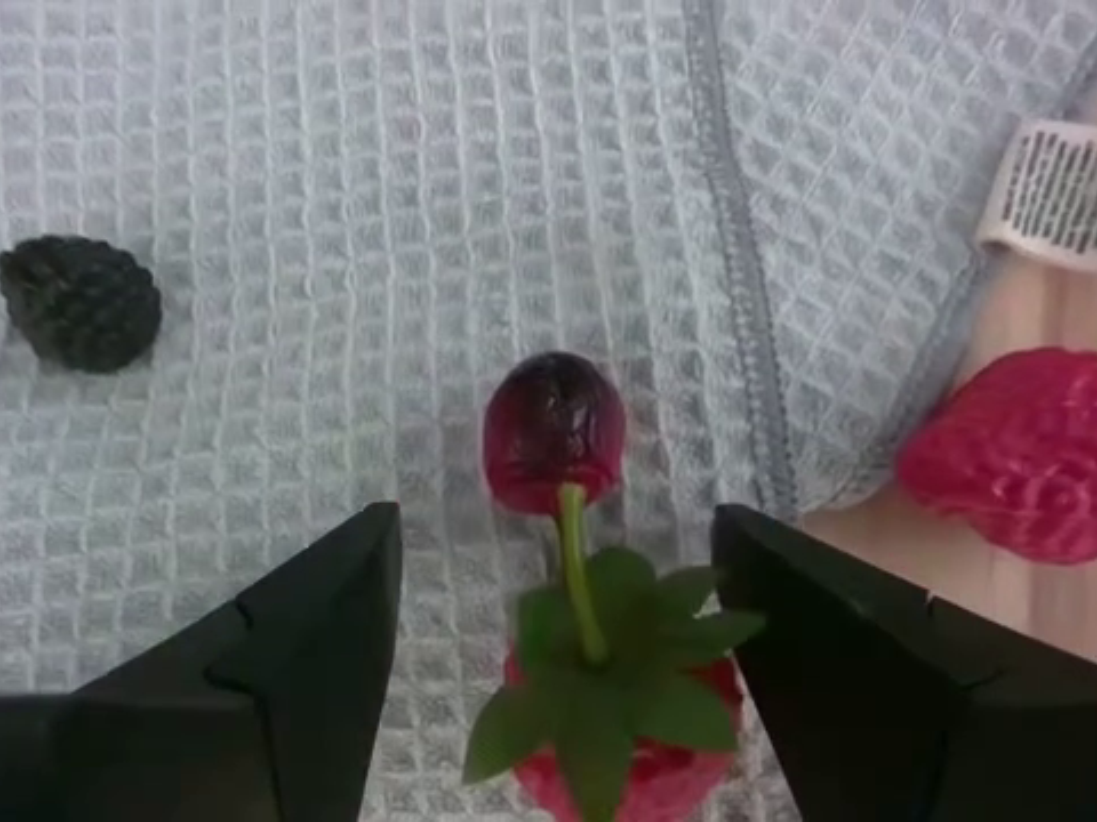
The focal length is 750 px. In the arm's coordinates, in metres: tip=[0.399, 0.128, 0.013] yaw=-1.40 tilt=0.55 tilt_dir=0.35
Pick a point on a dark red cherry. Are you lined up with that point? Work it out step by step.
Dark red cherry: pixel (556, 428)
Where the gripper would land: (578, 535)
Offset right in the picture ≈ -0.003 m
Offset up in the picture ≈ 0.014 m
Picture right, in the arm's axes = (cos(yaw), sin(yaw)) = (cos(-1.40), sin(-1.40)) = (0.170, -0.985)
Picture up, in the arm's axes = (-sin(yaw), cos(yaw)) = (0.985, 0.170)
Move = offset right × picture right + offset up × picture up = -0.003 × (0.170, -0.985) + 0.014 × (0.985, 0.170) = (0.013, 0.005) m
Target = tip + move = (0.399, 0.128) + (0.013, 0.005) = (0.412, 0.133) m
Distance to move = √(0.013² + 0.005²) = 0.014 m
Lined up (within 0.02 m)? 0.014 < 0.02, so yes
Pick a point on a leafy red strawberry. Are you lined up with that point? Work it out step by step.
Leafy red strawberry: pixel (593, 743)
Where the gripper would land: (578, 535)
Offset right in the picture ≈ 0.002 m
Offset up in the picture ≈ -0.025 m
Picture right, in the arm's axes = (cos(yaw), sin(yaw)) = (cos(-1.40), sin(-1.40)) = (0.170, -0.985)
Picture up, in the arm's axes = (-sin(yaw), cos(yaw)) = (0.985, 0.170)
Move = offset right × picture right + offset up × picture up = 0.002 × (0.170, -0.985) + (-0.025) × (0.985, 0.170) = (-0.024, -0.006) m
Target = tip + move = (0.399, 0.128) + (-0.024, -0.006) = (0.375, 0.122) m
Distance to move = √((-0.024)² + (-0.006)²) = 0.025 m
Lined up (within 0.02 m)? 0.025 ≥ 0.02, so no
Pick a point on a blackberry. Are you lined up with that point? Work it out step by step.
Blackberry: pixel (78, 302)
Where the gripper would land: (578, 535)
Offset right in the picture ≈ -0.078 m
Offset up in the picture ≈ 0.036 m
Picture right, in the arm's axes = (cos(yaw), sin(yaw)) = (cos(-1.40), sin(-1.40)) = (0.170, -0.985)
Picture up, in the arm's axes = (-sin(yaw), cos(yaw)) = (0.985, 0.170)
Move = offset right × picture right + offset up × picture up = -0.078 × (0.170, -0.985) + 0.036 × (0.985, 0.170) = (0.022, 0.083) m
Target = tip + move = (0.399, 0.128) + (0.022, 0.083) = (0.421, 0.211) m
Distance to move = √(0.022² + 0.083²) = 0.086 m
Lined up (within 0.02 m)? 0.086 ≥ 0.02, so no
